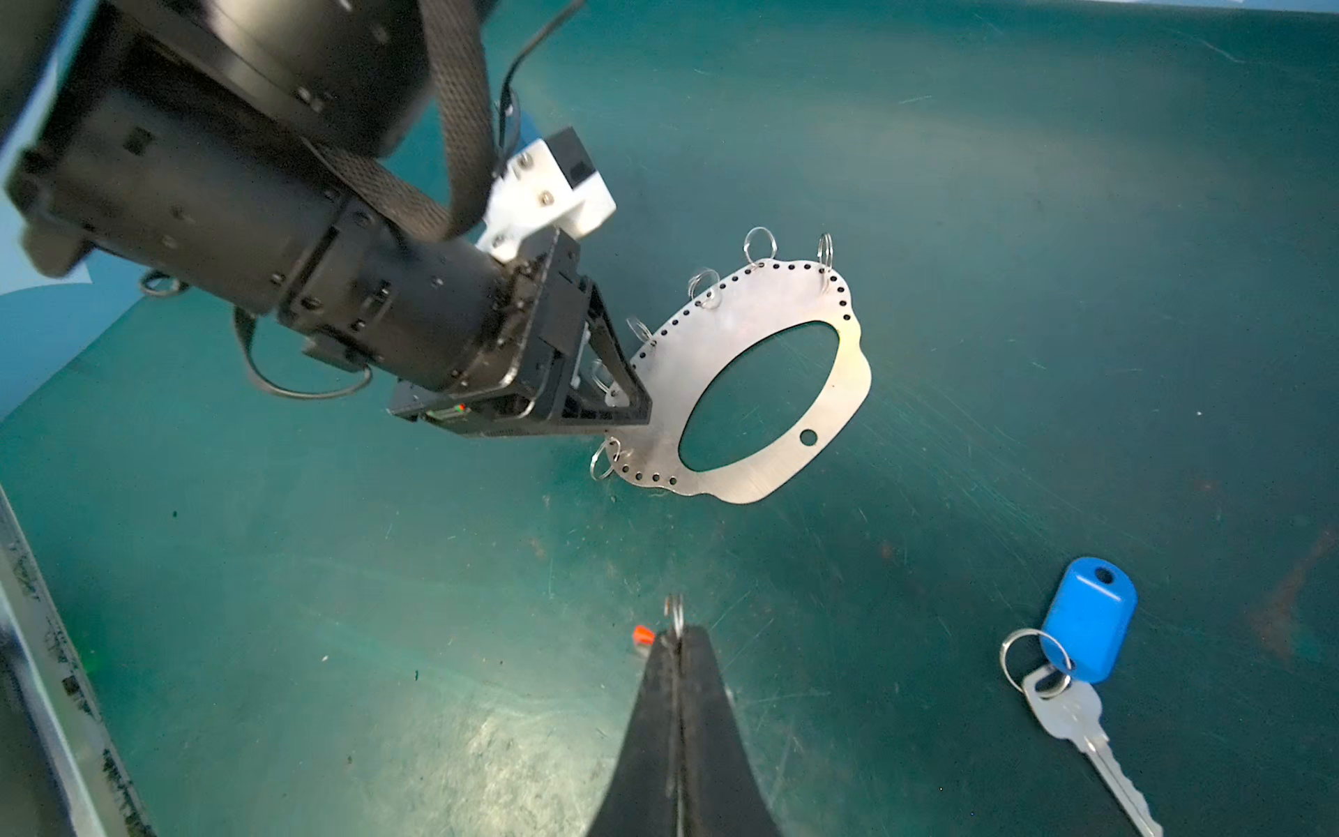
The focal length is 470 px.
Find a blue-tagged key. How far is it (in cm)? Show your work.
Pixel: (1095, 600)
Edges: (1072, 661), (1109, 562)
Apparent size = √((1109 - 1072)² + (661 - 562)²) = 106 px
Real size ≈ 4.2 cm
Distance = focal length × real size / apparent size = 470 × 4.2 / 106 = 18.6 cm
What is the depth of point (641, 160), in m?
0.385
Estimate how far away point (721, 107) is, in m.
0.394
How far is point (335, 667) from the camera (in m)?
0.244
